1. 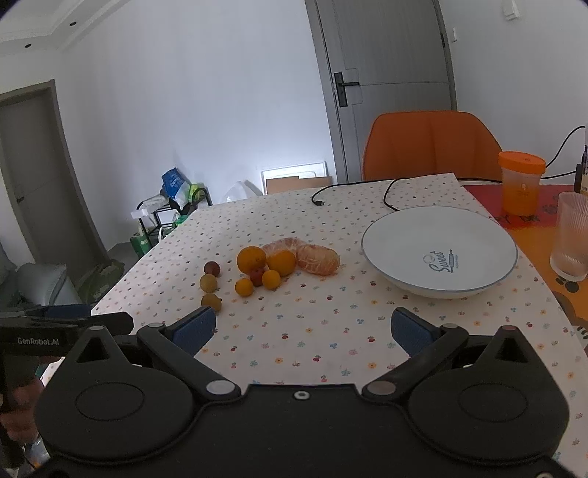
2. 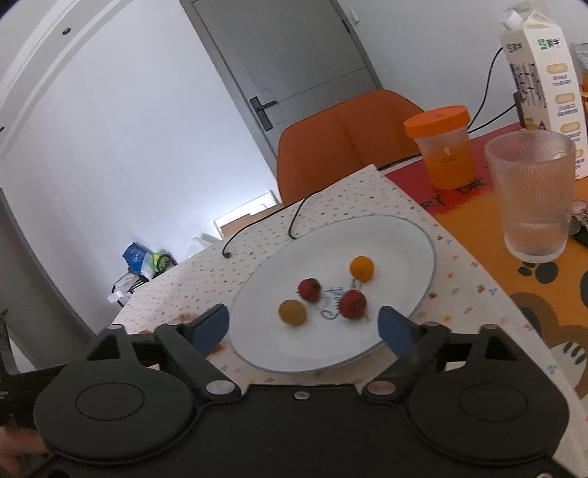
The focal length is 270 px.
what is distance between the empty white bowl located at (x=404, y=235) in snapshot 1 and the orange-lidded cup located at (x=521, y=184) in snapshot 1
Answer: roughly 26.0 cm
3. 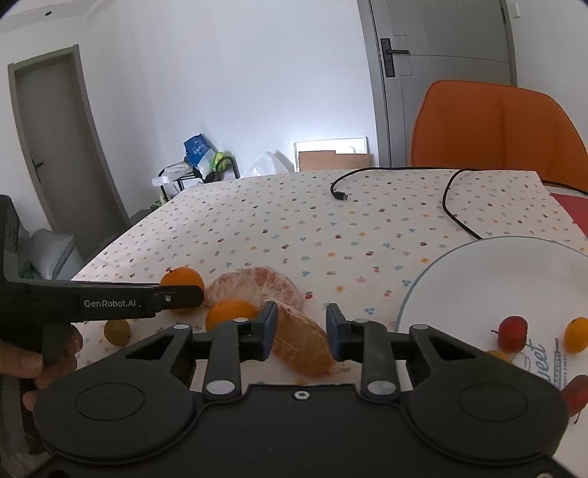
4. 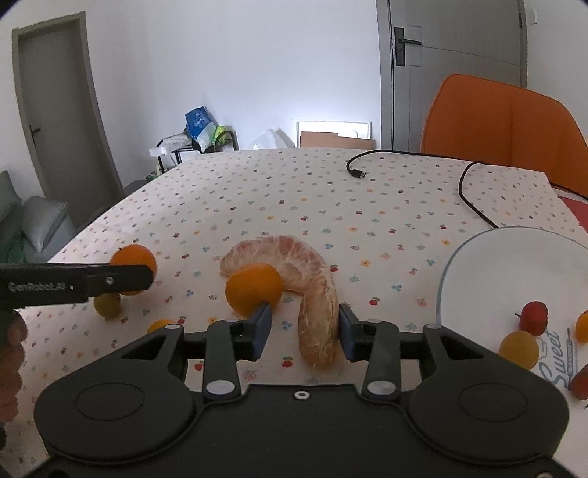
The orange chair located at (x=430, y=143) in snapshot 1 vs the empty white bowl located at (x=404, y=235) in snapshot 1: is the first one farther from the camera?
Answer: yes
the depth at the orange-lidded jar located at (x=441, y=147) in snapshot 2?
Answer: roughly 32.0 cm
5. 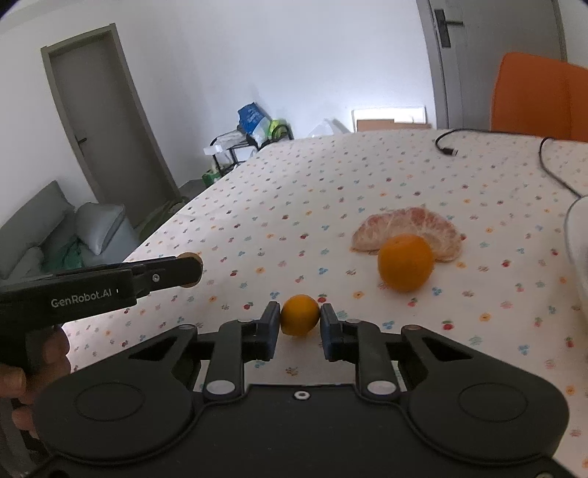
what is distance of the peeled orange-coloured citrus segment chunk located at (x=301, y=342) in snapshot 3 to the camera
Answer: roughly 15.4 cm
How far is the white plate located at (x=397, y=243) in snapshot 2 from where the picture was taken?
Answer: roughly 26.2 cm
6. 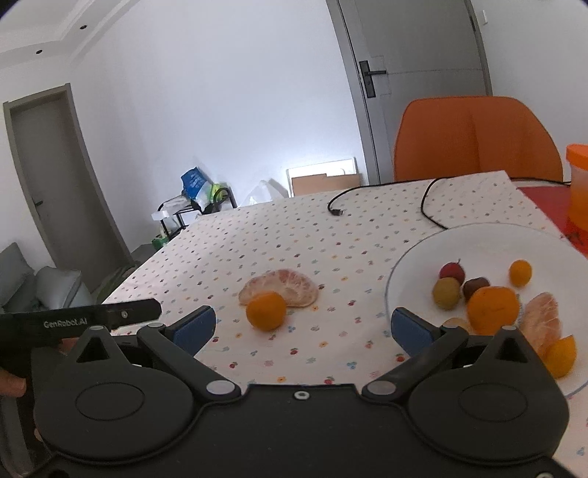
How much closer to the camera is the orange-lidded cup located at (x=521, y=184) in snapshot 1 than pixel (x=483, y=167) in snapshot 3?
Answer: 13.6 cm
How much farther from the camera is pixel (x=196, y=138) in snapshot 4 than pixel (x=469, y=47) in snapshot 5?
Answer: 65.8 cm
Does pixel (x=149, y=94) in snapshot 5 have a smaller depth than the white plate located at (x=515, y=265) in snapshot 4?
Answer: no
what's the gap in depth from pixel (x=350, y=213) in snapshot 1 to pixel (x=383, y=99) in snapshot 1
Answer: roughly 100.5 cm
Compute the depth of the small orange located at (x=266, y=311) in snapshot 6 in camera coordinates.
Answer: roughly 24.1 cm
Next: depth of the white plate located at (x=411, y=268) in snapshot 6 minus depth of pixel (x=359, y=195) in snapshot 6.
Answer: roughly -26.5 cm
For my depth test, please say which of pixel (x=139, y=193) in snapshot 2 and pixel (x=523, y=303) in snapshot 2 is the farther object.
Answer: pixel (x=139, y=193) in snapshot 2
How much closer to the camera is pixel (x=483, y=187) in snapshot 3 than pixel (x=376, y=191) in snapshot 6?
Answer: 16.8 cm
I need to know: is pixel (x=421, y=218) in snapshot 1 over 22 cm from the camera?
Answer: yes
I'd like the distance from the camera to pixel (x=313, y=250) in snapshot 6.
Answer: roughly 36.0 cm
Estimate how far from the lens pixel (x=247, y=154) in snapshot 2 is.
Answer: roughly 166.5 cm
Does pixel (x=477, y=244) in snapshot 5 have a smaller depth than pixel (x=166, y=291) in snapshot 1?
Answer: yes
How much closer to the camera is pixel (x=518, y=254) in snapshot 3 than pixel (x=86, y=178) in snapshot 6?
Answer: 180.4 cm
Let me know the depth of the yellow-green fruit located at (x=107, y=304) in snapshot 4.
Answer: roughly 18.0 cm
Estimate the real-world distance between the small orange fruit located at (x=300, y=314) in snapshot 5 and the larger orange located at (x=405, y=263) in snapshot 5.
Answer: roughly 7.7 cm
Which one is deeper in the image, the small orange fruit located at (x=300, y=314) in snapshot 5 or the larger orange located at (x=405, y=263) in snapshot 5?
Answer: the larger orange
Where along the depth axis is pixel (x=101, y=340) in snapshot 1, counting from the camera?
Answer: roughly 6.6 cm
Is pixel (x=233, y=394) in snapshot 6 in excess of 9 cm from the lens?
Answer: no
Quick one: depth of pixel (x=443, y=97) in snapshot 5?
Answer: roughly 123.4 cm
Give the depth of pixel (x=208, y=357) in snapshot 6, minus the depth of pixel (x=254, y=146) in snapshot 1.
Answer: -157.7 cm
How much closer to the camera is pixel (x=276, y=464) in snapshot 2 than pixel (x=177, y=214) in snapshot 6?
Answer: 200.7 cm
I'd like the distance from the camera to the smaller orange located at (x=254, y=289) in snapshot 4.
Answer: roughly 16.8 cm
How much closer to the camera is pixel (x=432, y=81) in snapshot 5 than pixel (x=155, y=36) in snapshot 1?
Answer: 21.8 cm
